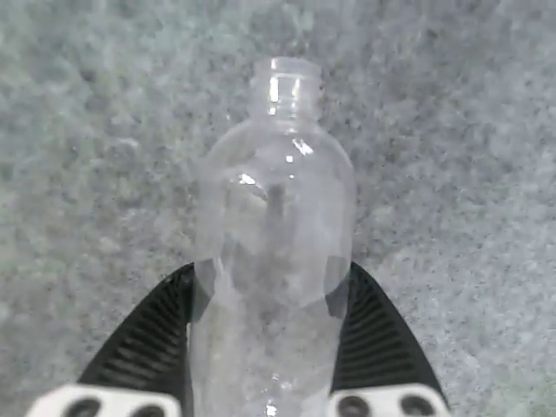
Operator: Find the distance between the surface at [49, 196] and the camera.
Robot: about 0.123 meters
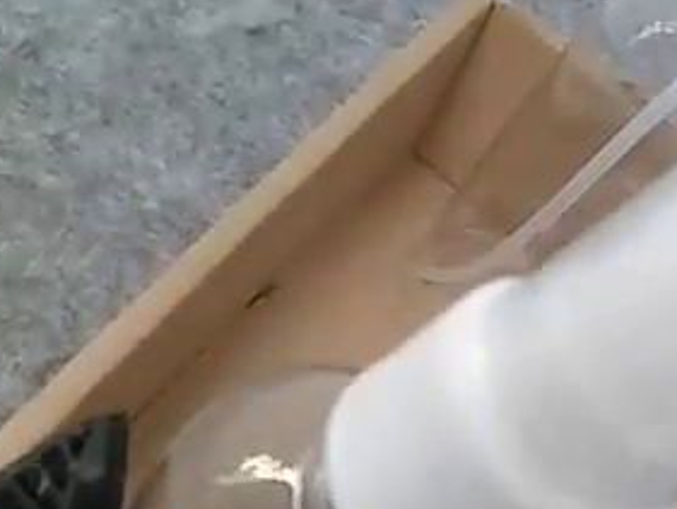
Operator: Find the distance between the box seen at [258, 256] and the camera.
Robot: about 0.254 meters
